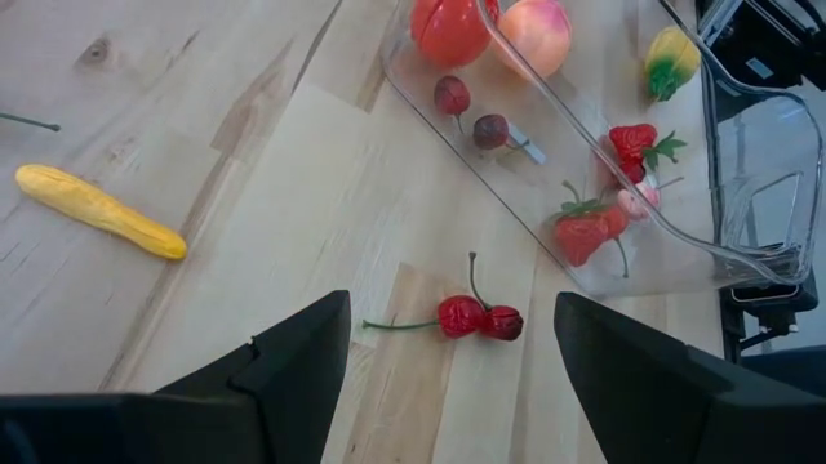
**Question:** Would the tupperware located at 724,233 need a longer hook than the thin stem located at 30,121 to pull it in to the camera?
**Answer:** yes

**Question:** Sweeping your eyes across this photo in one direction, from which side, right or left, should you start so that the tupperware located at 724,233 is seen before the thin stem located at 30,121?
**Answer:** right

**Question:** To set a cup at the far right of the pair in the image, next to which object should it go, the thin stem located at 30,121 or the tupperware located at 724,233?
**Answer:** the tupperware

